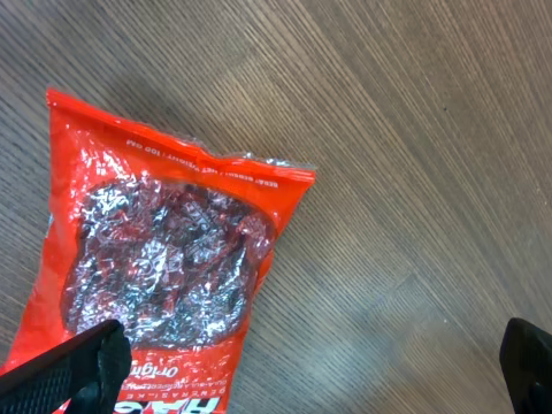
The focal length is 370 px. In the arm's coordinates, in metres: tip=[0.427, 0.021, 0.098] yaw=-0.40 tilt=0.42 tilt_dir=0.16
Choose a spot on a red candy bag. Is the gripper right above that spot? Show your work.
Red candy bag: pixel (170, 213)
Going straight down, the gripper lands at: (249, 240)
Offset right in the picture ≈ -0.033 m
Offset up in the picture ≈ 0.016 m
Picture right, in the arm's axes = (cos(yaw), sin(yaw)) = (cos(-0.40), sin(-0.40)) = (0.921, -0.389)
Picture up, in the arm's axes = (-sin(yaw), cos(yaw)) = (0.389, 0.921)
Move = offset right * picture right + offset up * picture up = -0.033 * (0.921, -0.389) + 0.016 * (0.389, 0.921) = (-0.024, 0.028) m
Target = tip + move = (0.427, 0.021) + (-0.024, 0.028) = (0.403, 0.049) m
Length of the move = sqrt((-0.024)^2 + 0.028^2) = 0.037 m
Lined up (within 0.02 m)? 0.037 >= 0.02, so no
